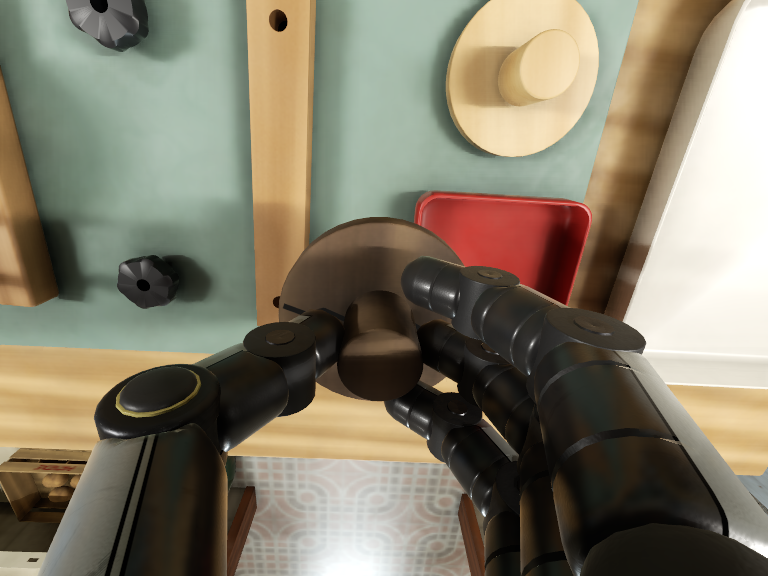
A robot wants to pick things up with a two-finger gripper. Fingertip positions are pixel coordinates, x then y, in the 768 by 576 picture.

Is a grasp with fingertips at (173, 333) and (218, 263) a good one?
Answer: No

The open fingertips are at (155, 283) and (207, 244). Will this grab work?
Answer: No

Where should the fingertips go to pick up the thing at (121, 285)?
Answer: [[129, 244], [184, 307]]

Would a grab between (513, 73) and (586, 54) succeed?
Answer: No

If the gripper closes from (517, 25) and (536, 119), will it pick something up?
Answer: Yes

